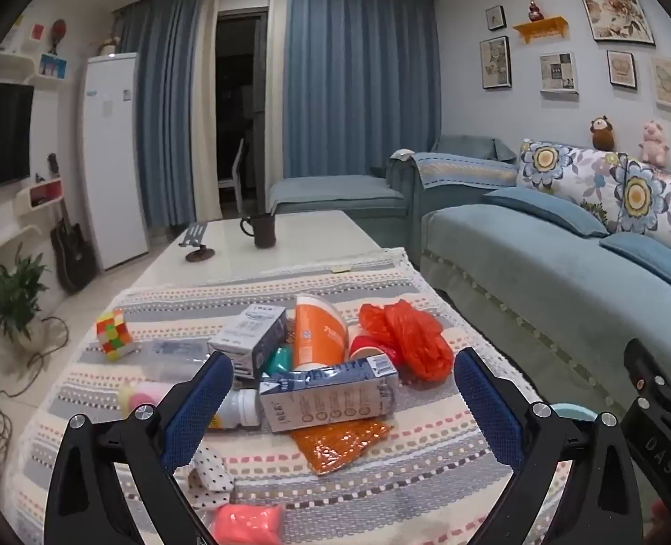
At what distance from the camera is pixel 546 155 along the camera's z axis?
102.2cm

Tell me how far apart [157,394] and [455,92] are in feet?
9.24

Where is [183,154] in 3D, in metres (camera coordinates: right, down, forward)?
(-1.271, -0.989, 1.916)

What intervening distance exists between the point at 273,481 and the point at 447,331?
327mm

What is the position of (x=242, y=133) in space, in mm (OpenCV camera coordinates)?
(-1098, -1631, 2849)

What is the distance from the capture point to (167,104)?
66.54 inches

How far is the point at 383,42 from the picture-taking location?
1881 millimetres

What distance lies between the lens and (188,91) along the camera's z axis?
169.3 cm

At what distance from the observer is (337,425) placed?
249 millimetres

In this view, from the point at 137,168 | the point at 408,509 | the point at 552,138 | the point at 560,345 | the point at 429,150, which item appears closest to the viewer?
the point at 408,509

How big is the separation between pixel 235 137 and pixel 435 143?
7.284ft

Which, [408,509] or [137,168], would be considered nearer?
[408,509]

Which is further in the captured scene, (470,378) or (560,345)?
(560,345)

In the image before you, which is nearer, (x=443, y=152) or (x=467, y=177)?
(x=467, y=177)

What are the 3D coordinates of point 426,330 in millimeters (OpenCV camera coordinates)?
(107, 68, 310)

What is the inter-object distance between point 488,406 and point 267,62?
101.41 inches

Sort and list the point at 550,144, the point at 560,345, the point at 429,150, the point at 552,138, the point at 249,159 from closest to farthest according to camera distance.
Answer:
the point at 560,345 < the point at 550,144 < the point at 552,138 < the point at 429,150 < the point at 249,159

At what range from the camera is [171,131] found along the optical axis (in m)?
1.80

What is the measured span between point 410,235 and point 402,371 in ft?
3.94

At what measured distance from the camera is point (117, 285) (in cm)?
145.5

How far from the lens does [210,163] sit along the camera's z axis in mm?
2048

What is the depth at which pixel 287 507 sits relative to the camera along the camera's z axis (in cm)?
17.3

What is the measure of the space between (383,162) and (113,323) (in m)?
2.42
